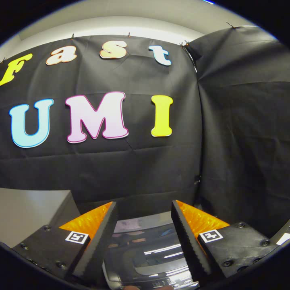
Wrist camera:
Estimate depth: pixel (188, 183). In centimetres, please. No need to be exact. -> Roughly 95 cm from the viewpoint.
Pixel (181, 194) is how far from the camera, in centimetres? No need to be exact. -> 94 cm or so.
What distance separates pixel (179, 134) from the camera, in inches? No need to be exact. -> That's 35 in.
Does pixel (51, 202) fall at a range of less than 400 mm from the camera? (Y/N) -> Y.
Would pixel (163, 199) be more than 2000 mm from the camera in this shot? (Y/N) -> N.
